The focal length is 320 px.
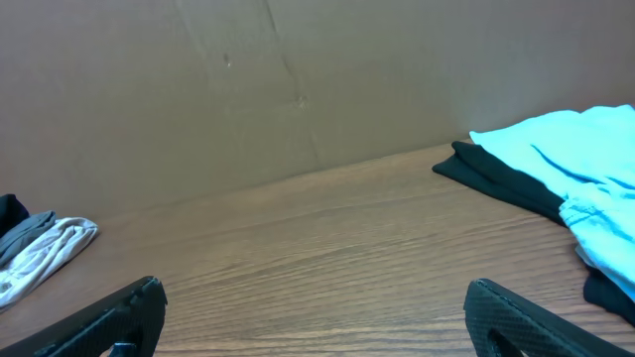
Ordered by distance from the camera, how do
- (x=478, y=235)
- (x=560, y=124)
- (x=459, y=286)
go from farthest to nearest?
(x=560, y=124) > (x=478, y=235) > (x=459, y=286)

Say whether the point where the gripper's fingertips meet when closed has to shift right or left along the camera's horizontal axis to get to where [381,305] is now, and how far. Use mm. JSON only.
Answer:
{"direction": "right", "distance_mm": 66}

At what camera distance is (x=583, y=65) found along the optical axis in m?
0.53

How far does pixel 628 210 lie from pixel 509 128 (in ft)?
1.00

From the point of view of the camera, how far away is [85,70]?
23.64 inches

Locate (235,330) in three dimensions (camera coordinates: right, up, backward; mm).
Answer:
(-84, -164, -341)

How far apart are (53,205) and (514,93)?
3.348 feet

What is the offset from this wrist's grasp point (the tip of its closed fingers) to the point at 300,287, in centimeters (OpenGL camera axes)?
(-1.7, -9.3, -27.9)

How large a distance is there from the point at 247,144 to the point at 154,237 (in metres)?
0.25

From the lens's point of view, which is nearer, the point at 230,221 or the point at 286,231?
the point at 286,231

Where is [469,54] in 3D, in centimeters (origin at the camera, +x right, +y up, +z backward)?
(26.2, 20.7, -53.8)

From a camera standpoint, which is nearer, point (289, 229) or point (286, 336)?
point (286, 336)

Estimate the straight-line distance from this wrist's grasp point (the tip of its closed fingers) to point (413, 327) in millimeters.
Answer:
233

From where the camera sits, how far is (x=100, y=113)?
639 millimetres

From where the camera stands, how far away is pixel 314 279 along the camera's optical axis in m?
0.38

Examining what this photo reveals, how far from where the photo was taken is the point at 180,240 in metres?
0.56

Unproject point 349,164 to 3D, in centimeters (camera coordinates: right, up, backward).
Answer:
(7.0, 2.6, -64.6)

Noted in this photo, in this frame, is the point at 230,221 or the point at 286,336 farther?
the point at 230,221

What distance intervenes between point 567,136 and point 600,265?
0.27 meters

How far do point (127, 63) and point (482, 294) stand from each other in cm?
67.9

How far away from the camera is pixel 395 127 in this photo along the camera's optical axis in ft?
1.99

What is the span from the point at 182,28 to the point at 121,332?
1.938 feet

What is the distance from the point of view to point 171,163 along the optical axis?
0.68m

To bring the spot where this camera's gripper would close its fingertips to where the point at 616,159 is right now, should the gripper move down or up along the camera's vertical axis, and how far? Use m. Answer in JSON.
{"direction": "up", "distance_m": 0.056}

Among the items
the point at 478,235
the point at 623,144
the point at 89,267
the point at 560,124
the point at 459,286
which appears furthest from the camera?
the point at 89,267

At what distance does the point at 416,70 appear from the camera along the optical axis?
1.829 ft

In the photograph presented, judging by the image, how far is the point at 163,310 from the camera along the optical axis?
9.6 centimetres
